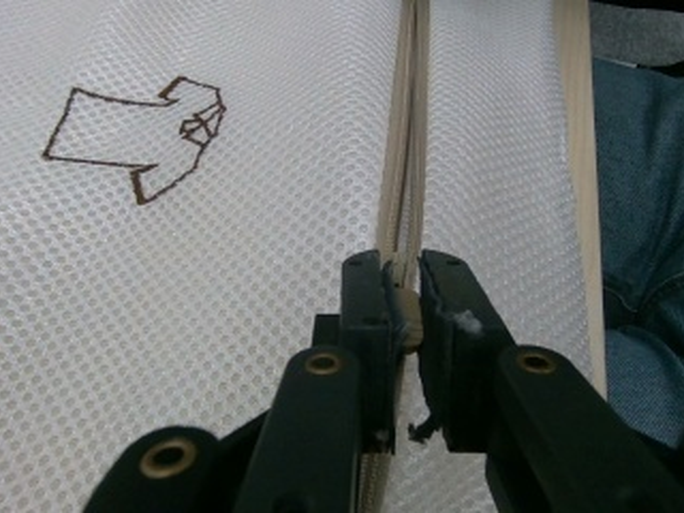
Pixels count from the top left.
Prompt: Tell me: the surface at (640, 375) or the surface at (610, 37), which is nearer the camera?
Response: The surface at (640, 375).

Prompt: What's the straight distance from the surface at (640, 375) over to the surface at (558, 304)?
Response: 11.2 cm.

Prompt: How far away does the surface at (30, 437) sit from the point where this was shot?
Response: 13.4 cm.

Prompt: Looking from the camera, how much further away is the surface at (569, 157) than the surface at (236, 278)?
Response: 3.8 cm.

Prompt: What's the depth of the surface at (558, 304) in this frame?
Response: 16.2 cm.

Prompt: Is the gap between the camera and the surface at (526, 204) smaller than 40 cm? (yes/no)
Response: Yes.

